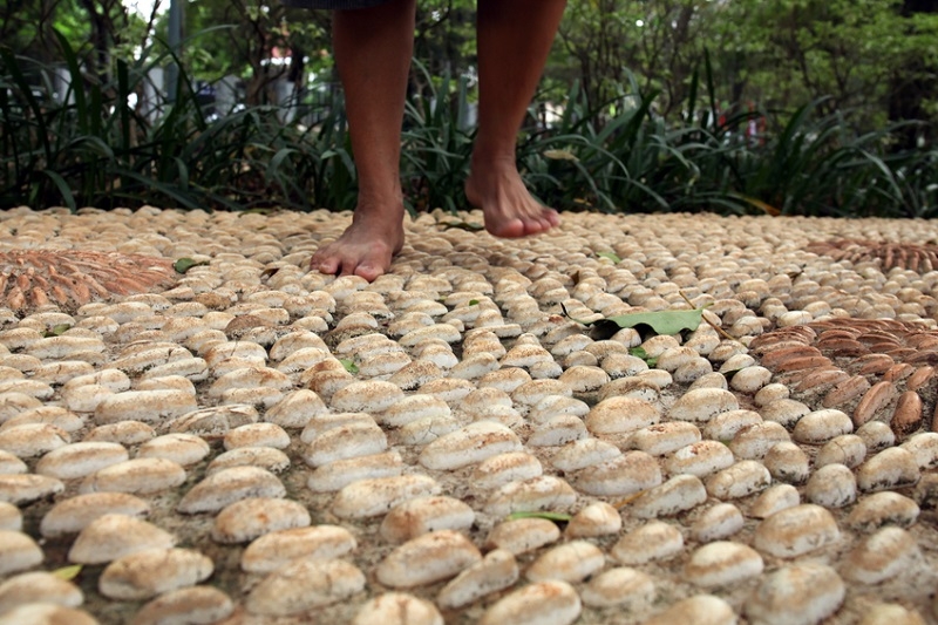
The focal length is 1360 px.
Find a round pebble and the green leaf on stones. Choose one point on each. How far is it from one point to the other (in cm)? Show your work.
Round pebble: pixel (304, 586), depth ~ 68.2 cm
Green leaf on stones: pixel (651, 320), depth ~ 101.8 cm
Offset across the image ~ 25.6 cm
Depth offset = 101.8 - 68.2 = 33.6 cm
Total distance = sqrt(offset across the image**2 + depth offset**2) = sqrt(25.6**2 + 33.6**2) = 42.2 cm
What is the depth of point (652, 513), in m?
0.752
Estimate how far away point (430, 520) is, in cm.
72.8
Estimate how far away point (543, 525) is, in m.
0.728
